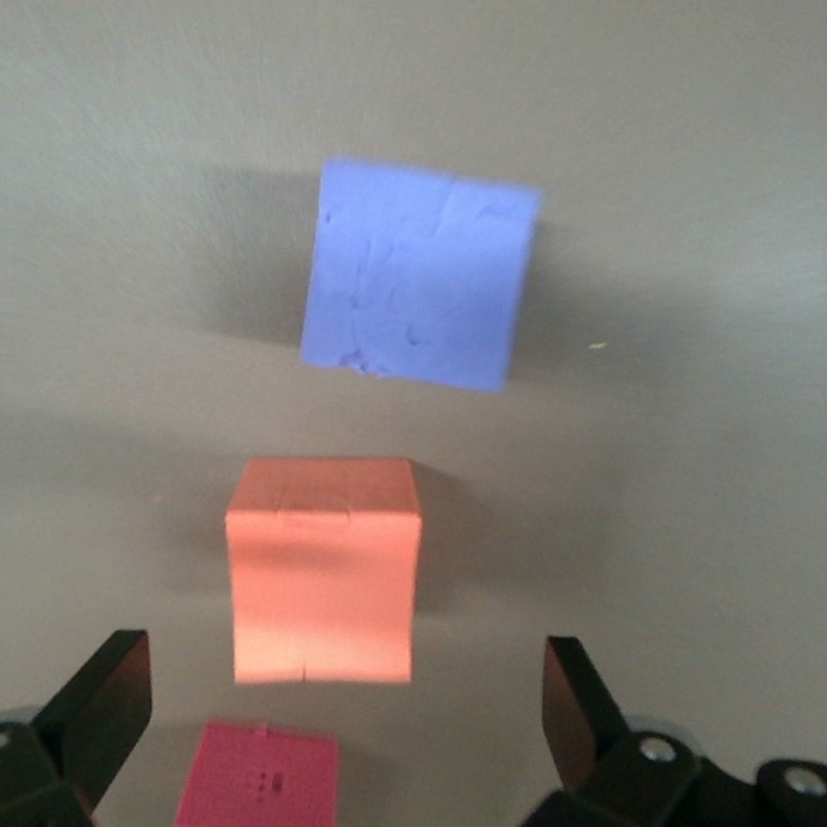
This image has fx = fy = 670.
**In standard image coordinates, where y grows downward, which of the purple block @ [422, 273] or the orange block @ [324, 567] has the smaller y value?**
the purple block

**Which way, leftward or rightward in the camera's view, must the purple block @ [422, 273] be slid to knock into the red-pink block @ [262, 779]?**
leftward

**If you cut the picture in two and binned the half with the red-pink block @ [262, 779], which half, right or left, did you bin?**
left

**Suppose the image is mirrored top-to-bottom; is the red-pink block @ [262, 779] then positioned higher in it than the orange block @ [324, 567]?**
yes

